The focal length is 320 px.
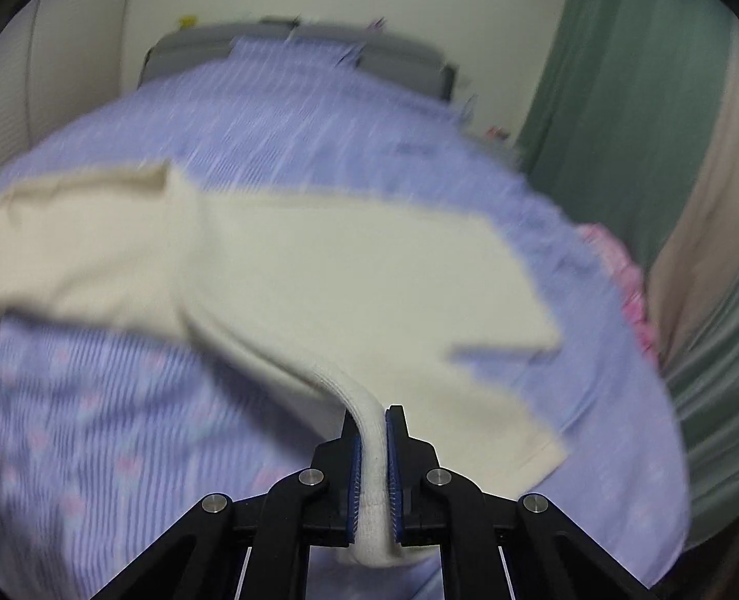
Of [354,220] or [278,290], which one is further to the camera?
[354,220]

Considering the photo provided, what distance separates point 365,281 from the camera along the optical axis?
30.2cm

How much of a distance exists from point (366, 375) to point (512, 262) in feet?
0.911

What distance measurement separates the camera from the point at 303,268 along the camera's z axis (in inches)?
11.54

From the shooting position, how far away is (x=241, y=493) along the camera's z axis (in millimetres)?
160

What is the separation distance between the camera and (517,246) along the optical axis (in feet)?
1.414

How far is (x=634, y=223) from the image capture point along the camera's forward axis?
3.016 ft

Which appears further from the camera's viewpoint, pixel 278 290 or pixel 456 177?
pixel 456 177

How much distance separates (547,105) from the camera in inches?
56.29

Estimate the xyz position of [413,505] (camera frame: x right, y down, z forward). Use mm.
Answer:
(11, 51, 67)

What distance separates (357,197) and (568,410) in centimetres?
35.7

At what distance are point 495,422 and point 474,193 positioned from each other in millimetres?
453

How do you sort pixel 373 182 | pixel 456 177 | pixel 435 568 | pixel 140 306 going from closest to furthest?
pixel 435 568
pixel 140 306
pixel 373 182
pixel 456 177

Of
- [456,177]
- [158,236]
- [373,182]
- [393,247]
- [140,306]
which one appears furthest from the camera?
[456,177]

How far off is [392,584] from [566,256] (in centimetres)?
50.3

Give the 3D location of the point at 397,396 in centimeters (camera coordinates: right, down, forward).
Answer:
(1.9, 6.7, 21.3)

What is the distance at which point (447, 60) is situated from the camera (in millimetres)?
1583

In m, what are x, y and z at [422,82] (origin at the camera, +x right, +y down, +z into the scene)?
(0.282, -1.216, 1.459)

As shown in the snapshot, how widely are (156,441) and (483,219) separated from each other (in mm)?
490

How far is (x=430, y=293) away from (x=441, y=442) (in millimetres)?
157

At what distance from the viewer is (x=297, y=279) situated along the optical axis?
28.0 cm

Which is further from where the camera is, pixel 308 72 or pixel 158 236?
pixel 308 72

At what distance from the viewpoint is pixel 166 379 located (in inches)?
7.74
